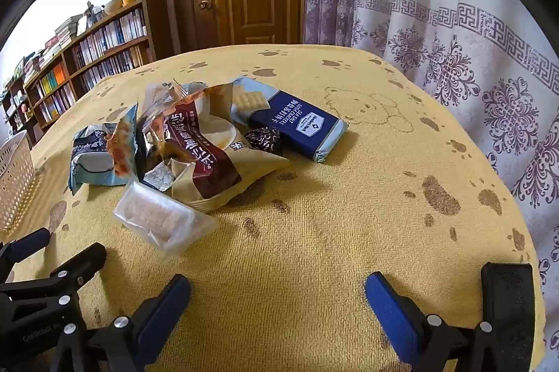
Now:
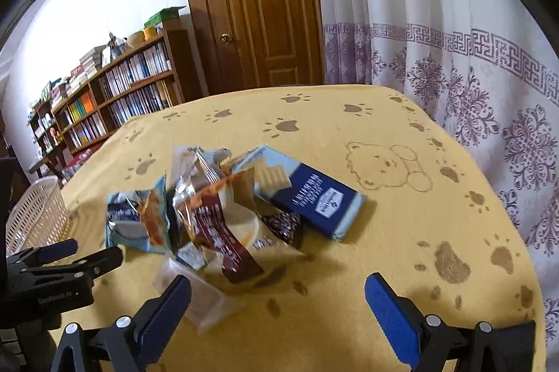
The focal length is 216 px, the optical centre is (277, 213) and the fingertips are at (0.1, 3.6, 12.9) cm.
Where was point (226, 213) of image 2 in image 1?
[201, 120]
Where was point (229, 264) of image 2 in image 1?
[201, 168]
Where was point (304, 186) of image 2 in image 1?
[283, 109]
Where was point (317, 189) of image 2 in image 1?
[297, 112]
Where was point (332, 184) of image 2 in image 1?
[313, 109]
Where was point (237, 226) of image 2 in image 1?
[212, 133]
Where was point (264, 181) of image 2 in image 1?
[241, 104]
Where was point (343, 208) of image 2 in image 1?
[324, 130]
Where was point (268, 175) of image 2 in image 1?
[246, 99]
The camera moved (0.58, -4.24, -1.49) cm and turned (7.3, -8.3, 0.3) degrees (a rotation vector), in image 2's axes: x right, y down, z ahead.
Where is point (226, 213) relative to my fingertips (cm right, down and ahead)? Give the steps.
Same point in image 1: (201, 120)
Lens distortion: too large to triangulate
Depth by eye ≈ 14.9 cm
Right of the camera = (x − centre x) × depth / focal length = (226 − 277) × 14.9 / 216 = -3.5 cm
Down from the camera = (y − centre y) × depth / focal length = (213 − 213) × 14.9 / 216 = 0.0 cm
Offset = (right, down, depth) − fingertips = (-3.5, 0.0, 14.9) − (0.1, 3.6, 12.9) = (-3.6, -3.6, 2.0) cm
Between the fingers? no
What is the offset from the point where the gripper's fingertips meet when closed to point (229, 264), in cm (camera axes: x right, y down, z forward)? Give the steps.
Same point in image 1: (201, 168)
Lens distortion: small
Without the rotation = (201, 168) rotated by (-7.3, 8.3, -0.3) degrees = (236, 198)
Parallax in y = 198 − 264 = -66 px
Pixels from centre = 198 − 213 = -15 px
Depth = (focal length × move down − pixels from centre × move ahead) / parallax = (216 × (-4.24) − (-15) × (-1.49)) / (-66) = (-915.84 − 22.35) / (-66) = -938.19 / (-66) = 14.2 cm
Right of the camera ≈ -3.3 cm
Down from the camera ≈ 3.4 cm
Offset = (right, down, depth) − fingertips = (-3.3, 3.4, 14.2) − (0.1, 3.6, 12.9) = (-3.4, -0.2, 1.3) cm
Between the fingers? maybe
